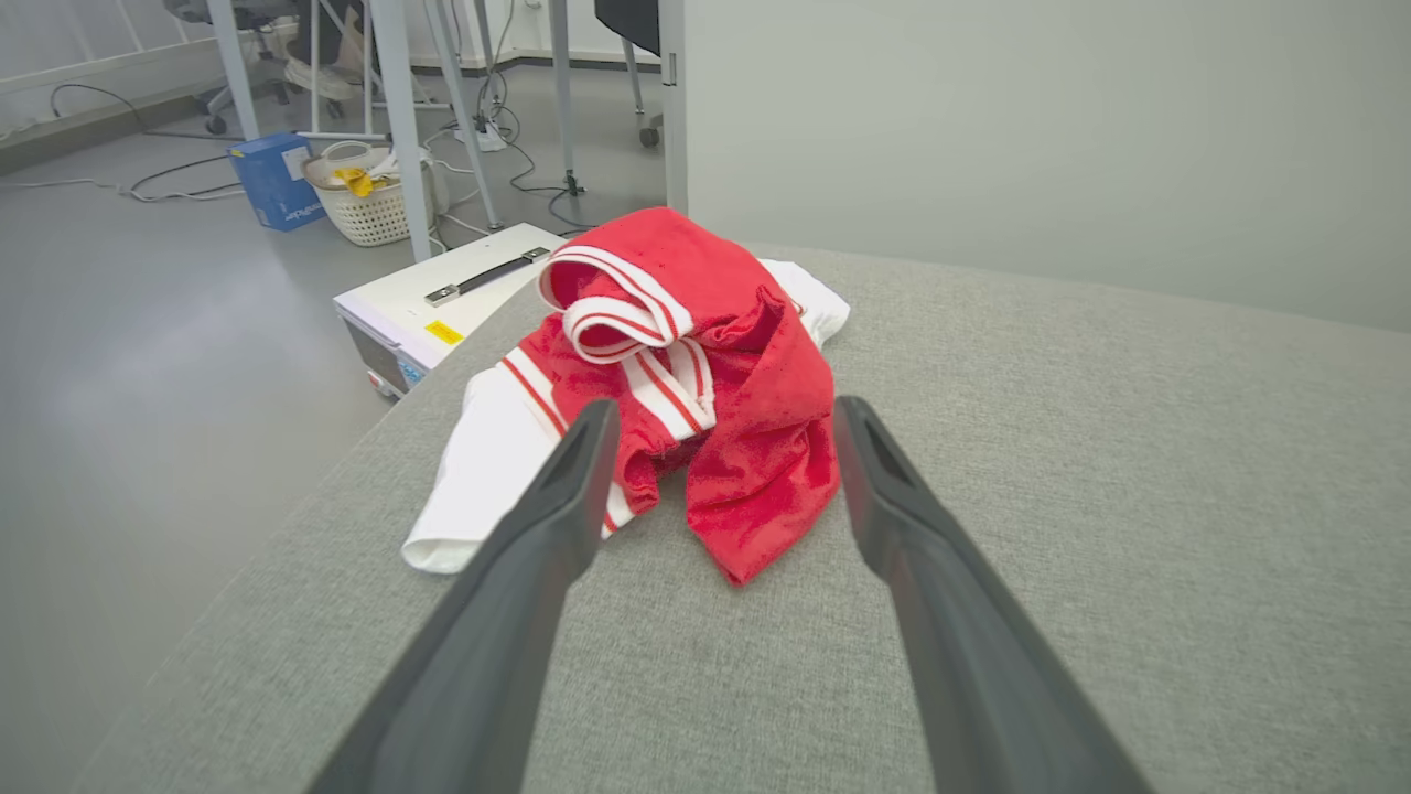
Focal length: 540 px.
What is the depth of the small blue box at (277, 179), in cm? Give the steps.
Actual size: about 18.8 cm
Edges: (265, 137), (291, 228)
Size in the image = sqrt((291 - 265)^2 + (228 - 137)^2) = 95 px
Distance from the camera = focal length * actual size / size in the image = 540 * 18.8 / 95 = 106.9 cm
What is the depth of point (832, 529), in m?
0.215
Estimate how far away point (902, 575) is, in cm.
7.6
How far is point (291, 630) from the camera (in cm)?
18.9
